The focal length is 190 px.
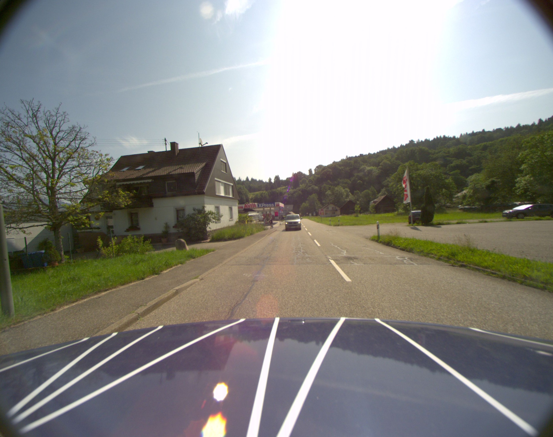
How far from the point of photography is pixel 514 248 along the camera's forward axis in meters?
7.41

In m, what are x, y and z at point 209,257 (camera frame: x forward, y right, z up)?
(8.77, -3.06, -1.65)

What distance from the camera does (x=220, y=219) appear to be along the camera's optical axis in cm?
2146

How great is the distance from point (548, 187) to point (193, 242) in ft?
165

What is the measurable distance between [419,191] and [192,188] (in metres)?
61.9

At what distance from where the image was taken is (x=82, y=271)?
762 cm

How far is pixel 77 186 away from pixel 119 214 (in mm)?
10446

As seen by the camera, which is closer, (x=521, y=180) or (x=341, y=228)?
(x=341, y=228)

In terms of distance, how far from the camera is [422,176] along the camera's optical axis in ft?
179

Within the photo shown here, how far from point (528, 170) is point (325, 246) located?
154ft

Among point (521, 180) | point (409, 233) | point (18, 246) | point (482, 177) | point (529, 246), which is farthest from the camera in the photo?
point (482, 177)

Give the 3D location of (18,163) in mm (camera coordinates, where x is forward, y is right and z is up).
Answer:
(9487, -12648, 2784)

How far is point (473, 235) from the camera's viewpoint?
1117 centimetres

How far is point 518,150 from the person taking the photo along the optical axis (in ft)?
126

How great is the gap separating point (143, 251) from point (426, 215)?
22.6 m

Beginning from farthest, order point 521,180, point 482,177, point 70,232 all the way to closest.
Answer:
1. point 482,177
2. point 521,180
3. point 70,232

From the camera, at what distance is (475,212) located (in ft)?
121

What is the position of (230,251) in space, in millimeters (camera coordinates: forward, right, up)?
(10023, -2445, -1592)

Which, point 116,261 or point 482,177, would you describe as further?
point 482,177

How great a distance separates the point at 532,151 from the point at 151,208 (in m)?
55.8

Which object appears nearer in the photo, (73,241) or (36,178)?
(36,178)

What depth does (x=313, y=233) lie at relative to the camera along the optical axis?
18.6m

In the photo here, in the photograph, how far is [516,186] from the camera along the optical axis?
3605 centimetres
